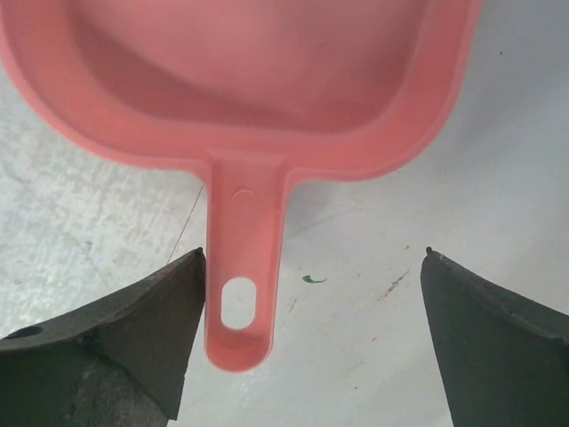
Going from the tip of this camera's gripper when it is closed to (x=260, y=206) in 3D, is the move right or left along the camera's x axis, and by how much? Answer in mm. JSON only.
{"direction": "left", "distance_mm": 20}

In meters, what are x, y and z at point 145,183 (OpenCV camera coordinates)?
(-0.056, -0.012, 0.161)

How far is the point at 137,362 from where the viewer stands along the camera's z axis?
9.3 centimetres

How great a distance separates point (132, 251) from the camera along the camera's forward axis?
0.578ft

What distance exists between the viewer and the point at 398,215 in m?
0.183

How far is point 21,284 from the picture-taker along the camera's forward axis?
0.178 metres

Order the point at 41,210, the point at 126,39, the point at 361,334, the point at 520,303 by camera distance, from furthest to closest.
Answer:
the point at 361,334, the point at 41,210, the point at 126,39, the point at 520,303

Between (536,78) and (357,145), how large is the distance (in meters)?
0.085

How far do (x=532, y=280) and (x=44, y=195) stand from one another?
0.838ft

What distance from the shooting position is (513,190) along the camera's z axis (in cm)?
18.4

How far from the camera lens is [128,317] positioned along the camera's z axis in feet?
0.290

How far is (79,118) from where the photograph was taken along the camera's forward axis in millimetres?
126

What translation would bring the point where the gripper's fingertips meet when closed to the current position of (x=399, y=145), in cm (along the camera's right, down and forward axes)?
(3.5, -4.4, 0.1)

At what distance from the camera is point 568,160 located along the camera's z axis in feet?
0.587

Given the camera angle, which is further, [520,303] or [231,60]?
[231,60]

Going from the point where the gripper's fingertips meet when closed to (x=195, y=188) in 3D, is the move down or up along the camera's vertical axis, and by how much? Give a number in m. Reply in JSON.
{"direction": "up", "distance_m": 0.028}

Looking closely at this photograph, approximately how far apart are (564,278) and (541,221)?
5.4 centimetres

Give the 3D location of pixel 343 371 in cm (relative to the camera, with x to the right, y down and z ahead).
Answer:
(3.7, 9.8, 23.5)

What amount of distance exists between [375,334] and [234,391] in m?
0.091

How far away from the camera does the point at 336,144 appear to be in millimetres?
157

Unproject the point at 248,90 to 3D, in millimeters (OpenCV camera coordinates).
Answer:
(-13, -47, 147)

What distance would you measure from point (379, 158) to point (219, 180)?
2.48 inches

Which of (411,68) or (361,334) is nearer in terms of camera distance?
(411,68)

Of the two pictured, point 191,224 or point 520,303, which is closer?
point 520,303

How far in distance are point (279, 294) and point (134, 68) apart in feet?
0.397

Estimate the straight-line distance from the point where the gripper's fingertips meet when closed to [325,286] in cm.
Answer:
5.6

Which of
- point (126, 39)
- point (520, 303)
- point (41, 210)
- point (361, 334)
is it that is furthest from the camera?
point (361, 334)
